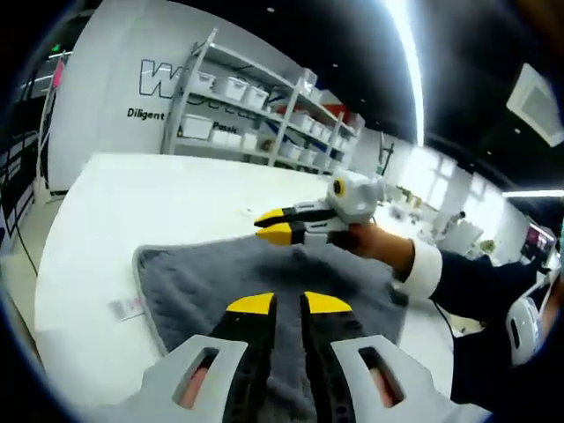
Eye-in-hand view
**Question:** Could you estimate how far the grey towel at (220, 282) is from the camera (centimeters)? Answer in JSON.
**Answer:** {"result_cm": 22.6}

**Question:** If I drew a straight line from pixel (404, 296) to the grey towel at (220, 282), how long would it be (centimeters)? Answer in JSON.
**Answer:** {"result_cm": 35.7}

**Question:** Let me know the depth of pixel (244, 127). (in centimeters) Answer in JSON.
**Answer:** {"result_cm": 265.4}

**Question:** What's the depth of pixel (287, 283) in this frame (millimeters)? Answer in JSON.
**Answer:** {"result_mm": 270}

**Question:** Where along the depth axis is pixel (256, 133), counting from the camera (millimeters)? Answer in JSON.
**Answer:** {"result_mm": 2700}

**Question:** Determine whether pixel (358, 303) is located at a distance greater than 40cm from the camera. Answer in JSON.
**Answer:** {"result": false}

